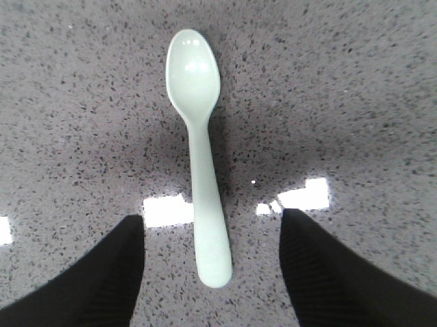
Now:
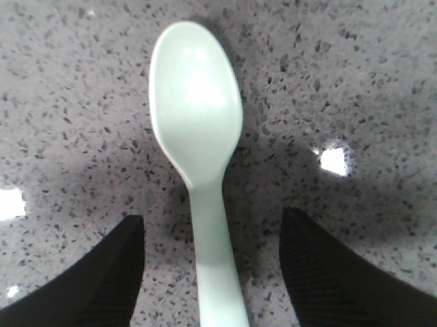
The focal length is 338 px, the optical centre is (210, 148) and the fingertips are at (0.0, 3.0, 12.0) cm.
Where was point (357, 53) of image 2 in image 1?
[285, 51]
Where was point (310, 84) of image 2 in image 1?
[259, 68]
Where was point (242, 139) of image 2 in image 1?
[220, 101]
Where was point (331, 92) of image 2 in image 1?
[271, 73]
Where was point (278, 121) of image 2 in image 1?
[241, 90]
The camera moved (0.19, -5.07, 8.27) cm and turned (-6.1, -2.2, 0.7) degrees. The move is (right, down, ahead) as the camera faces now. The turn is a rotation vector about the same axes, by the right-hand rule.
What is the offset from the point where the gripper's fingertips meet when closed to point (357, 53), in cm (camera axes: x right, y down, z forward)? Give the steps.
Same point in image 1: (285, 51)
Lens distortion: small
With the camera's turn undone = (285, 51) rotated by (6.1, 2.2, -0.7) degrees = (300, 8)
Parallax in x = 300 - 357 = -57 px
Pixels from centre = 300 - 210 = 90 px
Depth = (focal length * move right - pixels from centre * move ahead) / parallax = (338 * 0.19 - 90 * 8.27) / (-57) = (64.22 - 744.3) / (-57) = -680.08 / (-57) = 11.9 cm
Right of the camera = (x - centre x) * depth / focal length = (357 - 210) * 11.9 / 338 = 5.2 cm
Down from the camera = (y - centre y) * depth / focal length = (53 - 148) * 11.9 / 338 = -3.3 cm
Offset = (right, down, depth) - fingertips = (5.2, -3.3, 11.9) - (0.0, 3.0, 12.0) = (5.2, -6.3, -0.1) cm
Would closing now pinch that exact spot? no
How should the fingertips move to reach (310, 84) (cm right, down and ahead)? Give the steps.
Same point in image 1: (259, 68)
Lens distortion: small
With the camera's turn undone = (259, 68) rotated by (6.1, 2.2, -0.7) degrees = (273, 28)
Parallax in y = 28 - 84 = -56 px
Pixels from centre = 28 - 148 = -120 px
Depth = (focal length * move down - pixels from centre * move ahead) / parallax = (338 * (-5.07) - (-120) * 8.27) / (-56) = (-1713.66 - (-992.4)) / (-56) = -721.26 / (-56) = 12.9 cm
Right of the camera = (x - centre x) * depth / focal length = (310 - 210) * 12.9 / 338 = 3.8 cm
Down from the camera = (y - centre y) * depth / focal length = (84 - 148) * 12.9 / 338 = -2.4 cm
Offset = (right, down, depth) - fingertips = (3.8, -2.4, 12.9) - (0.0, 3.0, 12.0) = (3.8, -5.4, 0.9) cm
Would closing now pinch that exact spot? no
